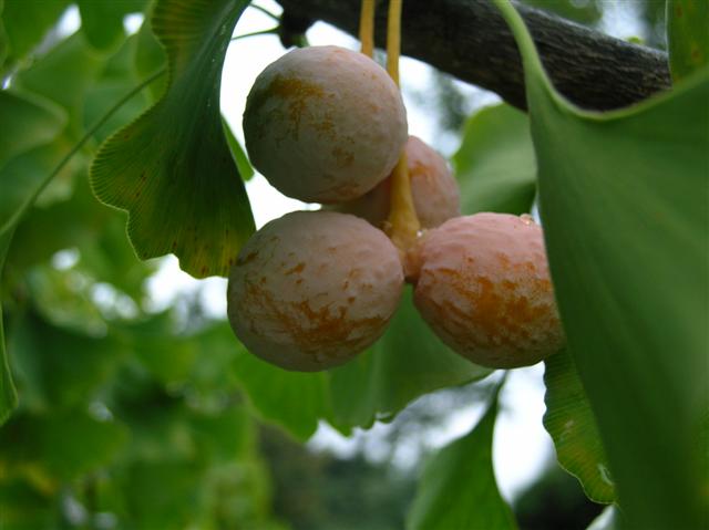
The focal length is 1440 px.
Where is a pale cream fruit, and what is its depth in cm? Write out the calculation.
Position in the image: (314, 289)
Endpoints: (232, 326), (396, 251)
Span in the image = sqrt((396 - 232)**2 + (326 - 251)**2) = 180 px
True span ~ 2.5 cm
Depth = focal length * true span / span in the image = 1440 * 2.5 / 180 = 20.0 cm
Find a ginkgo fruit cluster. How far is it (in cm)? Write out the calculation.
Position in the image: (350, 246)
Endpoints: (247, 106), (523, 365)
Span in the image = sqrt((523 - 247)**2 + (365 - 106)**2) = 378 px
True span ~ 5.2 cm
Depth = focal length * true span / span in the image = 1440 * 5.2 / 378 = 19.8 cm
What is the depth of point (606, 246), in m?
0.160
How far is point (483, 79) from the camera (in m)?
0.246
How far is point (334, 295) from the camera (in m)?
0.195
